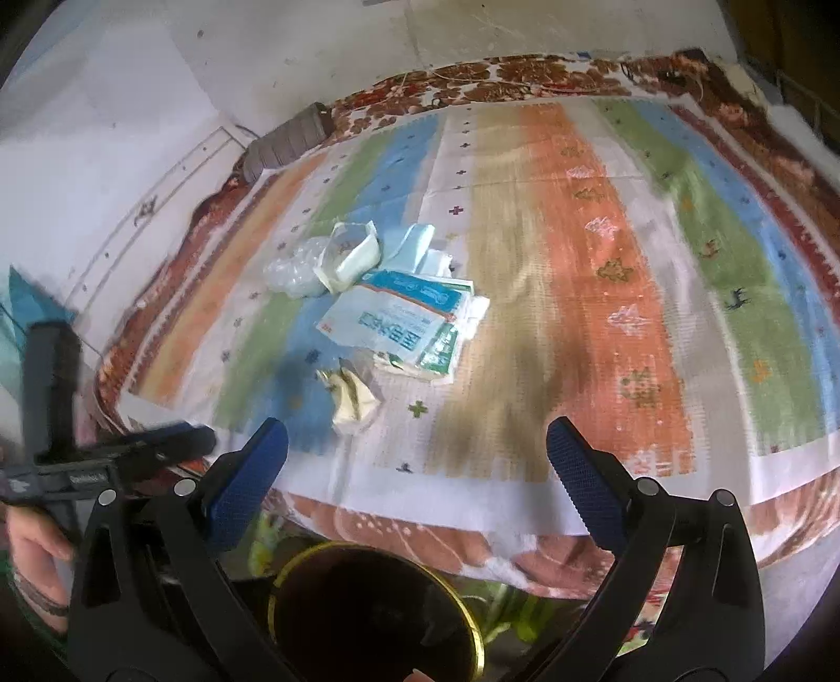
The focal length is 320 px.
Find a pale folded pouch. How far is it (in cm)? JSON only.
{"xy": [349, 255], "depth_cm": 35.8}
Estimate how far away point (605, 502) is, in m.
0.069
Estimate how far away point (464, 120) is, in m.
0.624
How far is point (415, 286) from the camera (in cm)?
30.1
